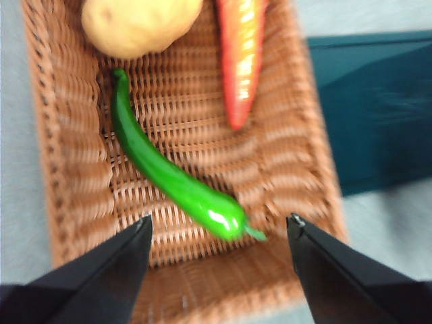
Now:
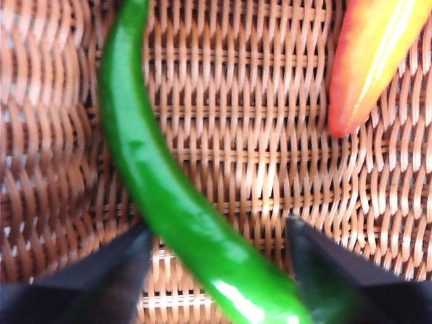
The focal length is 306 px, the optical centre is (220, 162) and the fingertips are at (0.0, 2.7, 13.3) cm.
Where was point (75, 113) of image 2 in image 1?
[99, 137]
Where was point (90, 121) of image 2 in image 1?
[105, 140]
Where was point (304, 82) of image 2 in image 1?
[214, 105]
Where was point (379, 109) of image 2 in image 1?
[256, 113]
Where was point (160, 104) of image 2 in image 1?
[140, 127]
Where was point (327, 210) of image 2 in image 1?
[243, 171]
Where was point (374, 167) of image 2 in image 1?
[261, 144]
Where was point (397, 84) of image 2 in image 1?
[261, 97]
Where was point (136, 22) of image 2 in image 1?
[124, 89]
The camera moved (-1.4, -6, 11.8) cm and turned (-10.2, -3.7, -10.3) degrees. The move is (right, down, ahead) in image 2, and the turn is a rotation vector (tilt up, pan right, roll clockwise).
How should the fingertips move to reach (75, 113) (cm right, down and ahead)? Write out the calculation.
In image 1: (99, 137)
Lens distortion: small
Corrected for the turn = (99, 137) rotated by (10.2, 3.7, 10.3) degrees = (129, 62)
Shift in x = 129 - 75 = 54 px
Pixels from centre = 129 - 220 = -91 px
Depth = (focal length × move right - pixels from centre × move ahead) / shift = (306 × (-1.4) - (-91) × 11.8) / 54 = (-428.4 - (-1073.8)) / 54 = 645.4 / 54 = 12.0 cm
Right of the camera = (x - centre x) × depth / focal length = (75 - 220) × 12.0 / 306 = -5.7 cm
Down from the camera = (y - centre y) × depth / focal length = (113 - 162) × 12.0 / 306 = -1.9 cm
From the fingertips = (right, down, depth) - fingertips = (-5.7, -1.9, 12.0) - (0.0, 2.7, 13.3) = (-5.7, -4.6, -1.3) cm
Between the fingers? no
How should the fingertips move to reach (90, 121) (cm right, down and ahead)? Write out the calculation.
In image 1: (105, 140)
Lens distortion: small
Corrected for the turn = (105, 140) rotated by (10.2, 3.7, 10.3) degrees = (134, 66)
Shift in y = 66 - 121 = -55 px
Pixels from centre = 66 - 162 = -96 px
Depth = (focal length × move down - pixels from centre × move ahead) / shift = (306 × (-6) - (-96) × 11.8) / (-55) = (-1836 - (-1132.8)) / (-55) = -703.2 / (-55) = 12.8 cm
Right of the camera = (x - centre x) × depth / focal length = (90 - 220) × 12.8 / 306 = -5.4 cm
Down from the camera = (y - centre y) × depth / focal length = (121 - 162) × 12.8 / 306 = -1.7 cm
From the fingertips = (right, down, depth) - fingertips = (-5.4, -1.7, 12.8) - (0.0, 2.7, 13.3) = (-5.4, -4.4, -0.5) cm
Between the fingers? no
